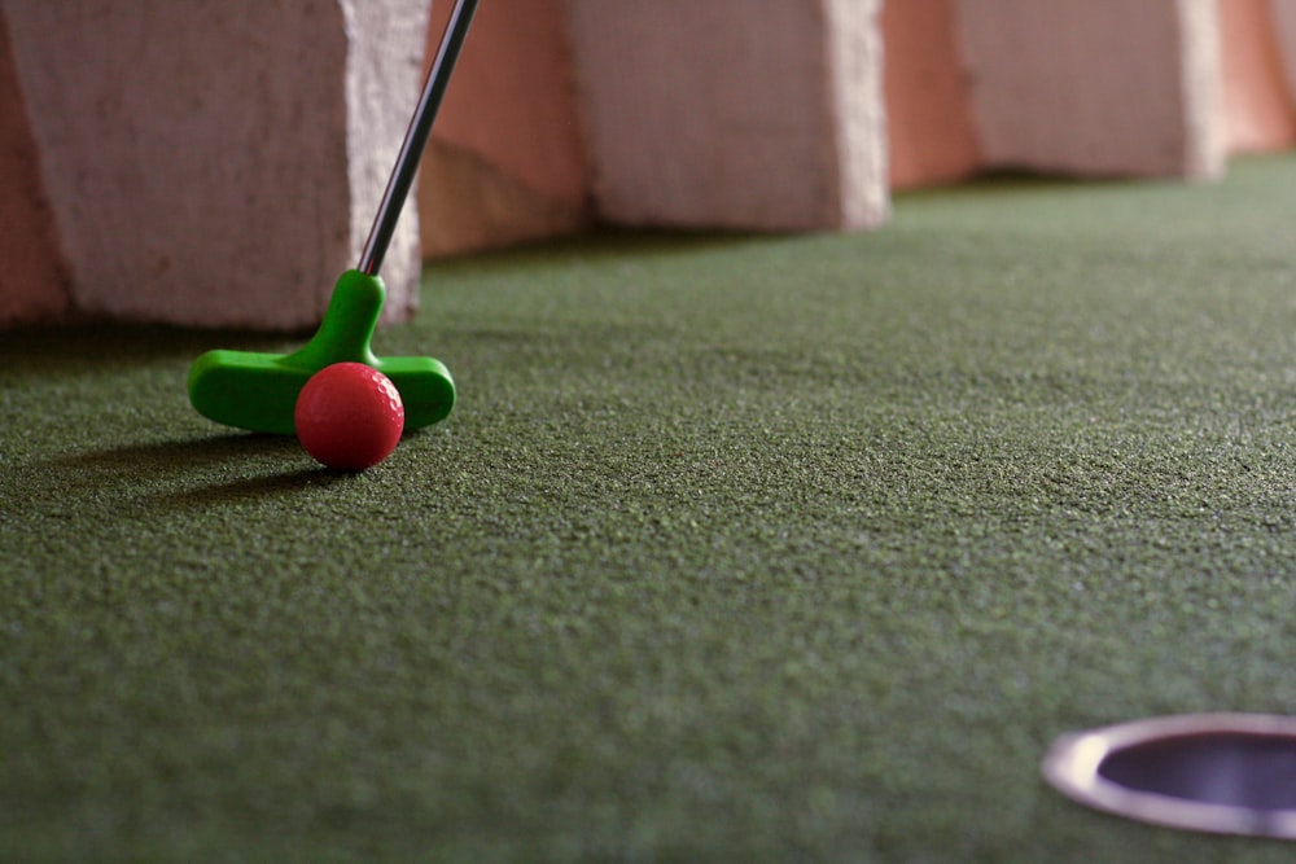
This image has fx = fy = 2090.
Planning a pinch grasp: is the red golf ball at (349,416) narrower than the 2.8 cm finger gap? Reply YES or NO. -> NO.
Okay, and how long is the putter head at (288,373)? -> 10.4 cm.
